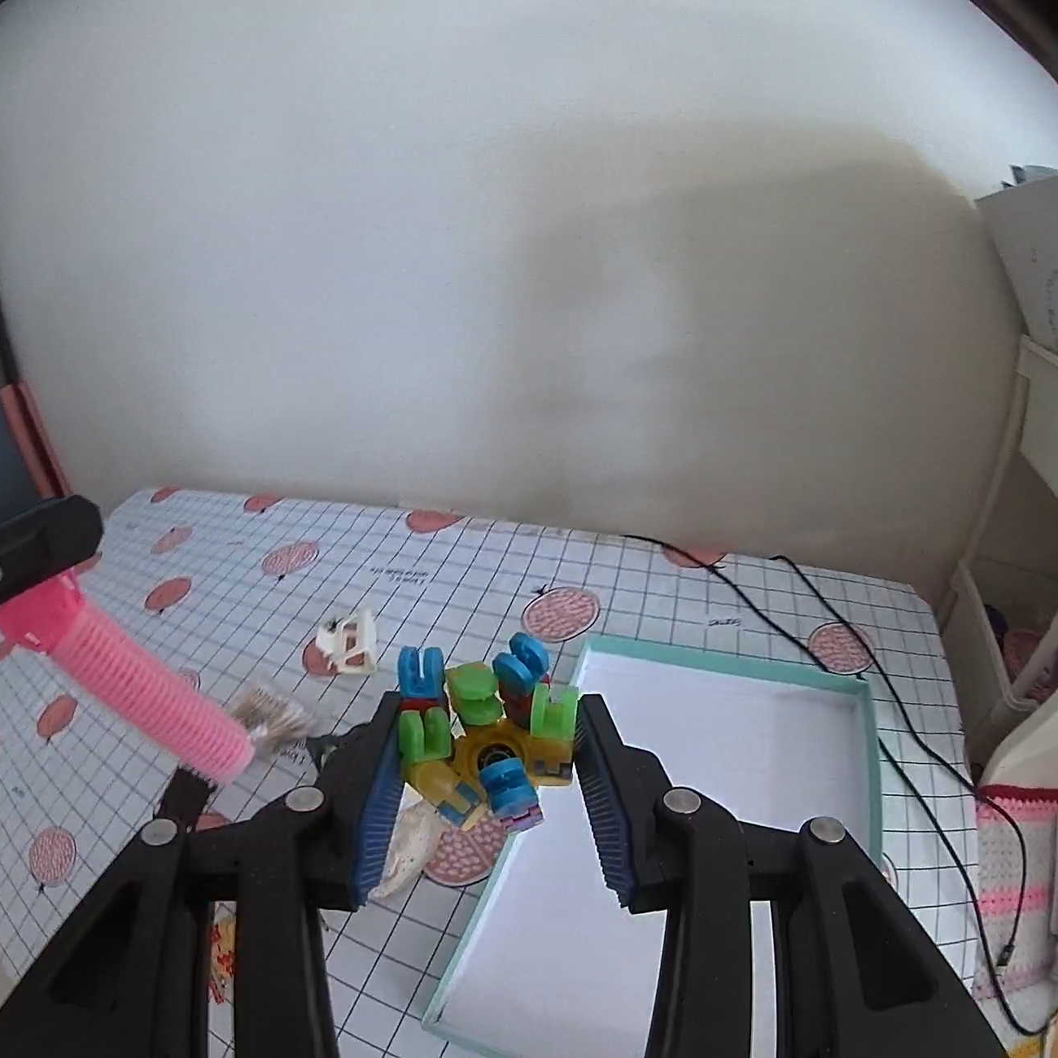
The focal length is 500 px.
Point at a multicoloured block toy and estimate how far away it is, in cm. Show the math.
Position in the image: (520, 725)
Edge pixels: (398, 731), (574, 731)
Apparent span = 574 - 398 = 176 px
Real span ≈ 3.7 cm
Depth = focal length × real span / apparent span = 500 × 3.7 / 176 = 10.5 cm
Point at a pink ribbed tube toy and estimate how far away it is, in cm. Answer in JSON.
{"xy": [72, 644], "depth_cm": 10.9}
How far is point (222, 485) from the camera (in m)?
0.854
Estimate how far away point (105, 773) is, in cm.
33.3
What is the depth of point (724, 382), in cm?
43.1
